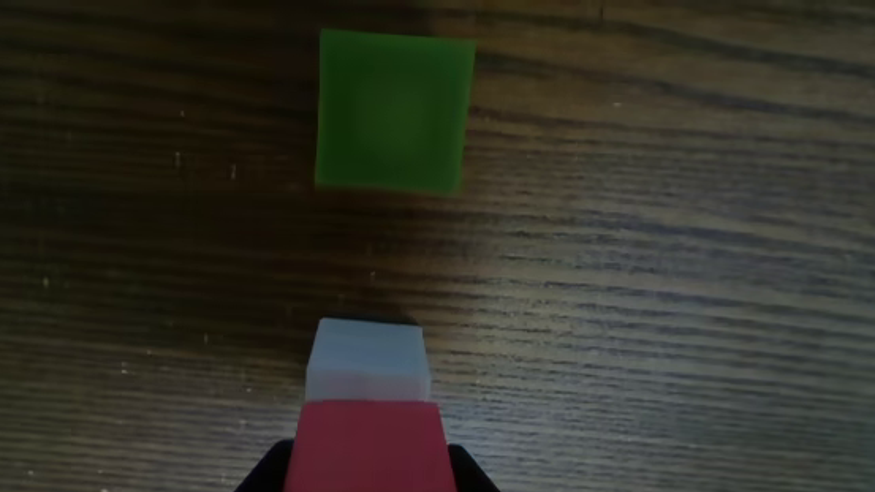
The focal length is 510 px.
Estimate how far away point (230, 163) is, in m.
0.117
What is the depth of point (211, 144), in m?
0.116
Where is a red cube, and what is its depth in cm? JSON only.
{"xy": [372, 465], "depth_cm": 8.1}
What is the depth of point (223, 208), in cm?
12.1
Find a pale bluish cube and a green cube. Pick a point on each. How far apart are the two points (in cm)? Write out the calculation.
Pale bluish cube: pixel (366, 363), depth ≈ 10.8 cm
Green cube: pixel (394, 109), depth ≈ 8.8 cm
Gap across the image ≈ 4.7 cm
Depth gap = 10.8 - 8.8 = 2.0 cm
Total distance = sqrt(gap across the image^2 + depth gap^2) = sqrt(4.7^2 + 2.0^2) = 5.1 cm
